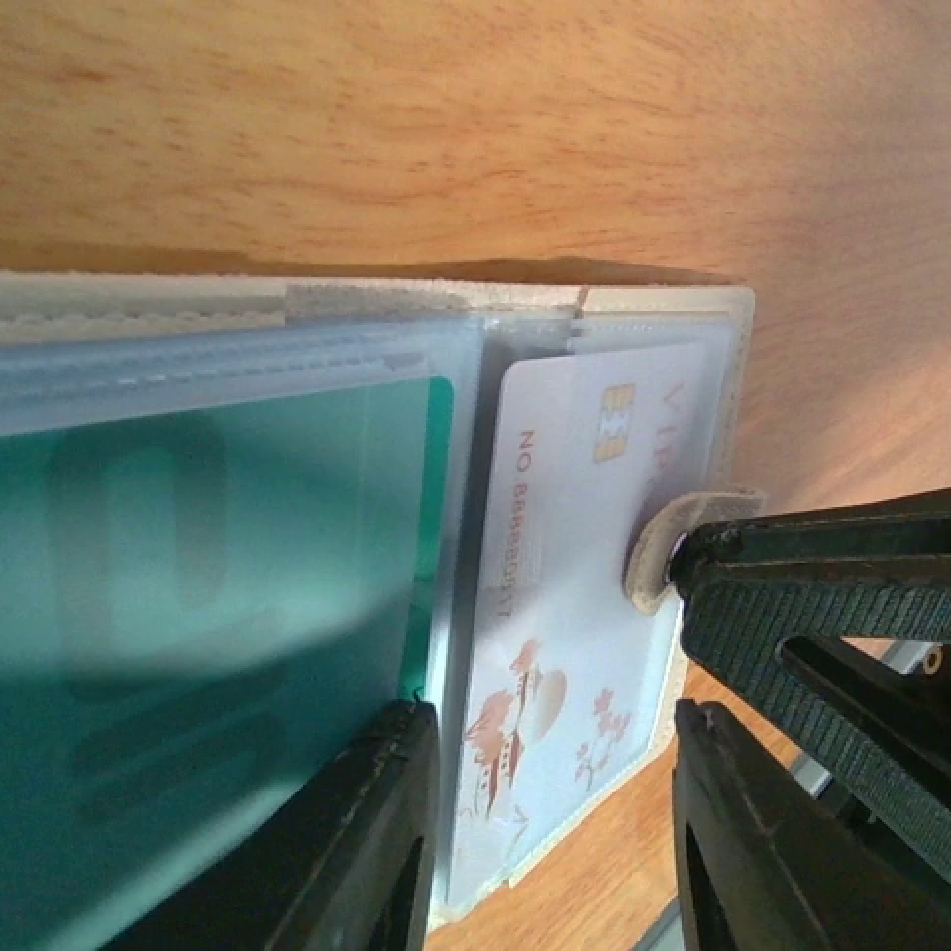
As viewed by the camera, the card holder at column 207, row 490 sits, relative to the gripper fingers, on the left.
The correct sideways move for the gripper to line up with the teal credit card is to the left.
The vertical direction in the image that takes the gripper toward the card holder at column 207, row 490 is up.
